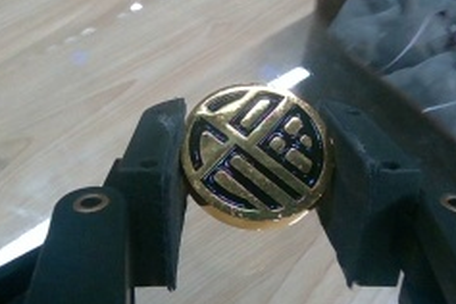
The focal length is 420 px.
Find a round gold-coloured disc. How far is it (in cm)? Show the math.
Position in the image: (254, 149)
Opposite edges: (256, 85), (256, 228)
Apparent span = 228 − 85 = 143 px
Actual span ≈ 3.4 cm
Distance from the camera = focal length × actual span / apparent span = 420 × 3.4 / 143 = 10.0 cm
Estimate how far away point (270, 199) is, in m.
0.087
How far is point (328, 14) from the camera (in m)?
0.225
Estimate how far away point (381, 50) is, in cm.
21.5
